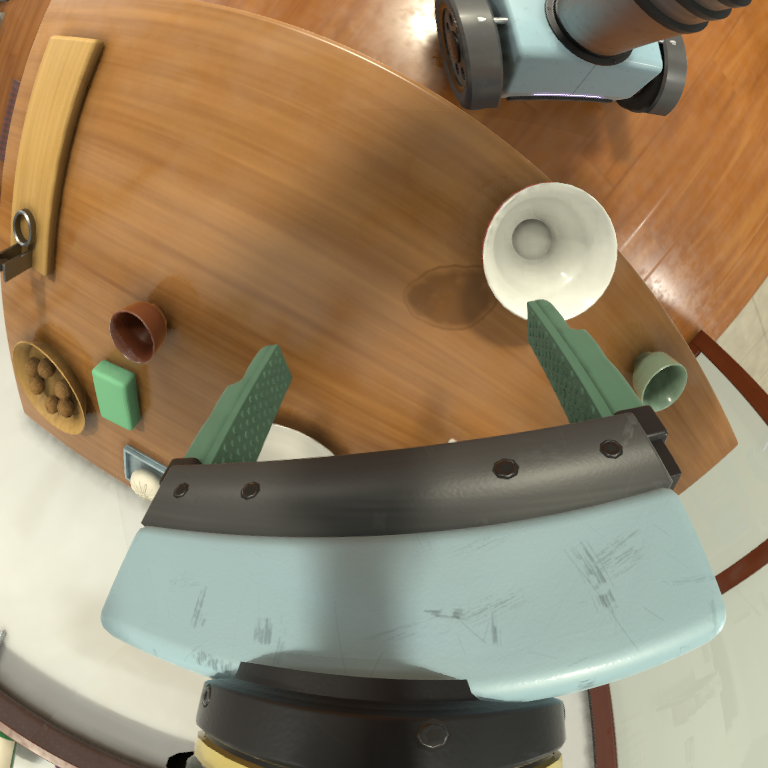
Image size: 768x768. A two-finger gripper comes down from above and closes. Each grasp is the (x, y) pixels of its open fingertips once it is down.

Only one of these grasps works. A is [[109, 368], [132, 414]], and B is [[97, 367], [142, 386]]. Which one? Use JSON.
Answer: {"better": "B", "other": "too_narrow"}

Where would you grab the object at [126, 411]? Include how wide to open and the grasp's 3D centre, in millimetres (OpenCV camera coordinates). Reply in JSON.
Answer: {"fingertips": [[96, 360], [140, 380]], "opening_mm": 86, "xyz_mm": [-363, -19, 381]}

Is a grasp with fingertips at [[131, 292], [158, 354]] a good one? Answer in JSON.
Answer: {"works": true}

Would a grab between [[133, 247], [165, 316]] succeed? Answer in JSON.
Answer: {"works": false, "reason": "finger_hits_object"}

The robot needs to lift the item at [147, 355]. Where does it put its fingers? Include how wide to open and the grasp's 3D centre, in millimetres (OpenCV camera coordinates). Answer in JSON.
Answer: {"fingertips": [[125, 294], [169, 354]], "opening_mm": 87, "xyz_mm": [-262, -66, 323]}

